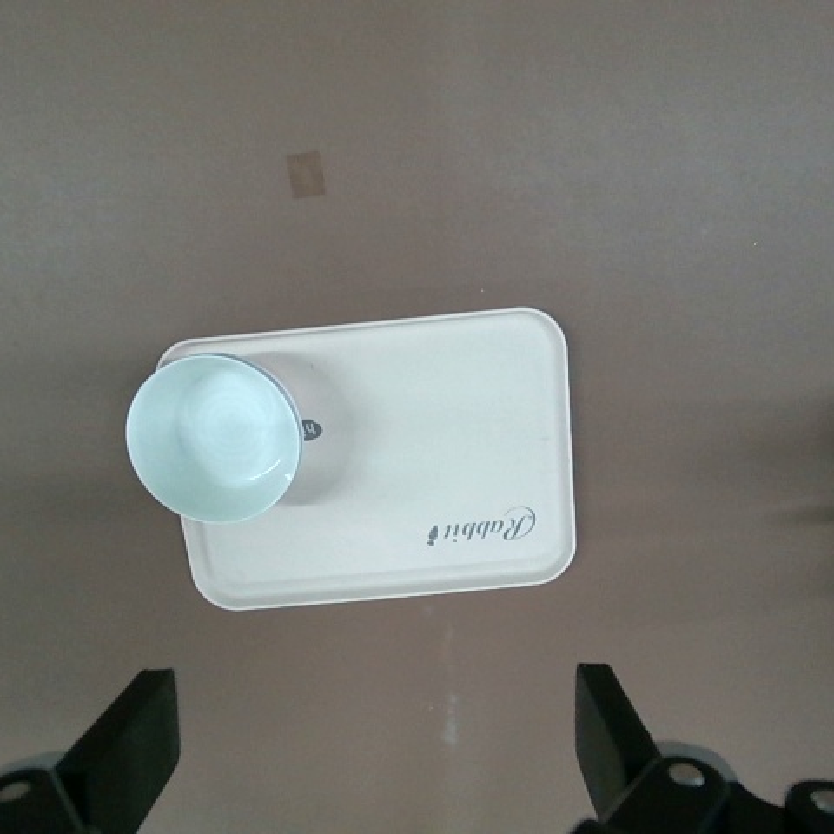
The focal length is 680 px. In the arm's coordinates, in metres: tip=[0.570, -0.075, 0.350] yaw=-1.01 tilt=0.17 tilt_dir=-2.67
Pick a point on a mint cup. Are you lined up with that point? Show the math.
Mint cup: pixel (214, 426)
Where the gripper would land: (414, 386)
Offset right in the image: about -0.147 m
Offset up in the image: about -0.022 m
Image right, in the arm's axes = (cos(yaw), sin(yaw)) = (cos(-1.01), sin(-1.01)) = (0.532, -0.847)
Image up, in the arm's axes = (-sin(yaw), cos(yaw)) = (0.847, 0.532)
Move = offset right * image right + offset up * image up = -0.147 * (0.532, -0.847) + (-0.022) * (0.847, 0.532) = (-0.097, 0.113) m
Goal = tip + move = (0.570, -0.075) + (-0.097, 0.113) = (0.473, 0.038) m
Length of the move = sqrt((-0.097)^2 + 0.113^2) = 0.149 m
Lined up (within 0.02 m)? 0.149 >= 0.02, so no
